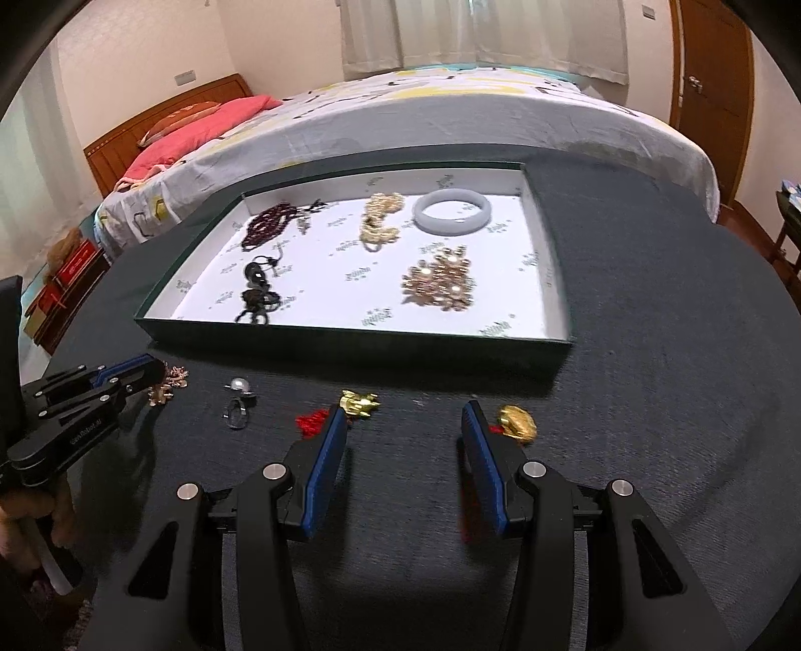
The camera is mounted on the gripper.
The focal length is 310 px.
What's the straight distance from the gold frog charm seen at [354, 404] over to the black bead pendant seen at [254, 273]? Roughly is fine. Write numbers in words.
six inches
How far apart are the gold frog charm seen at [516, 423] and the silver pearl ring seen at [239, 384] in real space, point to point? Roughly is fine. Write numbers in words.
six inches
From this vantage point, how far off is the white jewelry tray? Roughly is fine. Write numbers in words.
nine inches
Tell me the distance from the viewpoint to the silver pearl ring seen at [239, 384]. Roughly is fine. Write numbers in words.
six inches
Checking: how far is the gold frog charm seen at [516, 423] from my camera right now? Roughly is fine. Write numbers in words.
five inches
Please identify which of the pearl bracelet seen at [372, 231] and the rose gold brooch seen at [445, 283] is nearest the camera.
the rose gold brooch
